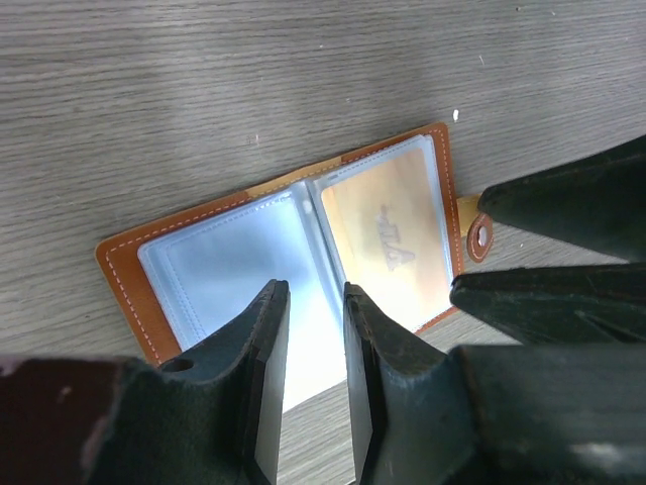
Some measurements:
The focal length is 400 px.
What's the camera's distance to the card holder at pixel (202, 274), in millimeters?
Approx. 151mm
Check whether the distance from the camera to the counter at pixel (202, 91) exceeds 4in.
Yes
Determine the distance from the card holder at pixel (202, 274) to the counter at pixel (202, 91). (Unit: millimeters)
Approx. 67mm
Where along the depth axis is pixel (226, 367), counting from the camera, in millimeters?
Approx. 72mm
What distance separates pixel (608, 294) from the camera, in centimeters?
Approx. 9.8cm
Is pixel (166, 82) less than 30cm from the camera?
Yes
